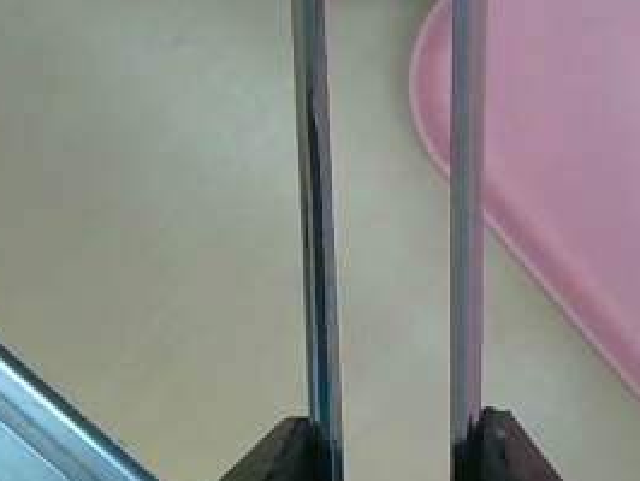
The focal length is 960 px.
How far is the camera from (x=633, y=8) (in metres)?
0.254

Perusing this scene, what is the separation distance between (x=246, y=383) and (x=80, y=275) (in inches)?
2.46

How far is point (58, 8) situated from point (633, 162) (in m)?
0.173

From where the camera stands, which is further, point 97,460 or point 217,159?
point 97,460

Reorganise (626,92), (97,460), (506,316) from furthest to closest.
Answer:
(97,460), (506,316), (626,92)

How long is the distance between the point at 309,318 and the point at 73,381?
3.32 inches

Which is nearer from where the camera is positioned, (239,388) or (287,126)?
(287,126)

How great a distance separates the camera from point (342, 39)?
0.277 metres

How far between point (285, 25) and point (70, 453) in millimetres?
160

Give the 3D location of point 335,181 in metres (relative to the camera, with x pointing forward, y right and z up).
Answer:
(0.286, 0.005, 0.017)

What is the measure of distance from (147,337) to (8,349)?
0.162ft

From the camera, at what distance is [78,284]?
31.3cm

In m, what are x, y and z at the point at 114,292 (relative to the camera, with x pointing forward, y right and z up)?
(0.310, -0.064, -0.017)

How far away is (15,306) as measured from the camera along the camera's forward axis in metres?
0.319

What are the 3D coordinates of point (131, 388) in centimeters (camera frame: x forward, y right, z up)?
(31.6, -6.1, -4.9)

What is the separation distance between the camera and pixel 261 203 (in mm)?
292

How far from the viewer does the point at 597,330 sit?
27.2 centimetres

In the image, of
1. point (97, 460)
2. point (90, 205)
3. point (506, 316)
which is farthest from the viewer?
point (97, 460)

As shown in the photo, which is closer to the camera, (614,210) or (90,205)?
(614,210)

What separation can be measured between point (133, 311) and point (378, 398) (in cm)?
8.3

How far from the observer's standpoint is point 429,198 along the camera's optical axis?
0.280 meters

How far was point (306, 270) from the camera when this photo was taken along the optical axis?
29.0cm

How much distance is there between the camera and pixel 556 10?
259mm
